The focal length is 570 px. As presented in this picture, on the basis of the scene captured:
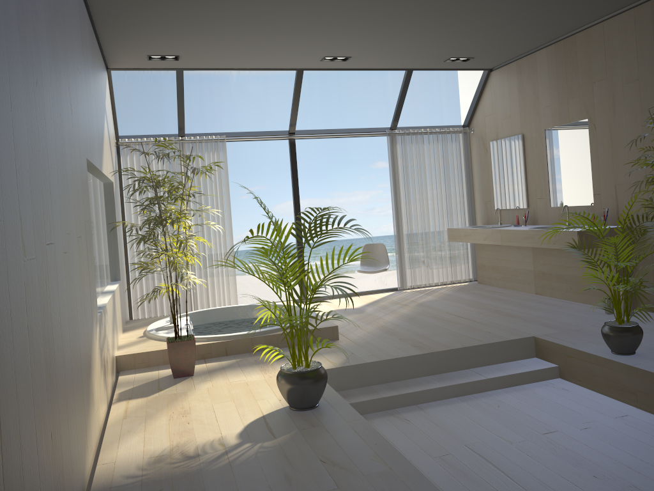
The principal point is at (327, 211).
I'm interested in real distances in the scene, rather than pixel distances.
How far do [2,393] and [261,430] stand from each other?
1.83 metres

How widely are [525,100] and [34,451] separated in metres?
6.17

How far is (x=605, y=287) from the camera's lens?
540cm

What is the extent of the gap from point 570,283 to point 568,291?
10 centimetres

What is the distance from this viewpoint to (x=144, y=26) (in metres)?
4.67

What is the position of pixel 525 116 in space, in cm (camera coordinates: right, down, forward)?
(231, -111, 656)

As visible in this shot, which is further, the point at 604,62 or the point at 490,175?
the point at 490,175

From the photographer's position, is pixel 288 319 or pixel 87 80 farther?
pixel 87 80

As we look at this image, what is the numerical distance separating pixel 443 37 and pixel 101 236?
12.1 ft

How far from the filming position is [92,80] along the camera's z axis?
4.23 meters

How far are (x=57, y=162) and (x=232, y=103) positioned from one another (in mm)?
15167

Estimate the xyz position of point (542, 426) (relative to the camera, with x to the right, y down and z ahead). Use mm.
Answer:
(1299, 1296, 3408)

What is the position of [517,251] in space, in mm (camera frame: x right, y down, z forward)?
(2253, 473, 6681)

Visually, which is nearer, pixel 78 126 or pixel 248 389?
pixel 78 126

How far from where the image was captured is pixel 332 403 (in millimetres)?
3325

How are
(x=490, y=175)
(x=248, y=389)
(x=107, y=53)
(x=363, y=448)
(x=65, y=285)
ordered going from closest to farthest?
(x=65, y=285), (x=363, y=448), (x=248, y=389), (x=107, y=53), (x=490, y=175)

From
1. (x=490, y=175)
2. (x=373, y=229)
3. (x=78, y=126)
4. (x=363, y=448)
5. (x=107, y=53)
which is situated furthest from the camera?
(x=373, y=229)

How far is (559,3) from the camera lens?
4.86 metres

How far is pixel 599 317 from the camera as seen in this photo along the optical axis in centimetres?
504

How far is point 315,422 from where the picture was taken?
3.03m

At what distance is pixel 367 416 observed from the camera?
379 centimetres

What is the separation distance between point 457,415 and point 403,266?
374 cm

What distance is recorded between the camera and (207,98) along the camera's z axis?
1691 centimetres
